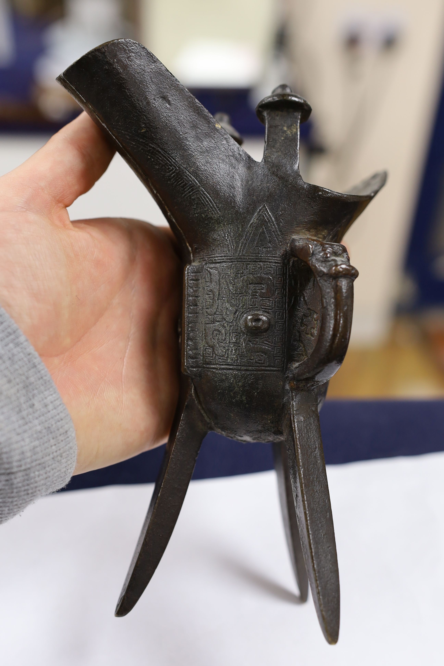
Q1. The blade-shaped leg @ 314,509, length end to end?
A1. 90 millimeters

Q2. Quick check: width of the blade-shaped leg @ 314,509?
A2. 12 millimeters

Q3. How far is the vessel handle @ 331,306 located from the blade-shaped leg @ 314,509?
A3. 74 millimeters

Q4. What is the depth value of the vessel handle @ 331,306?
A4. 238 millimeters

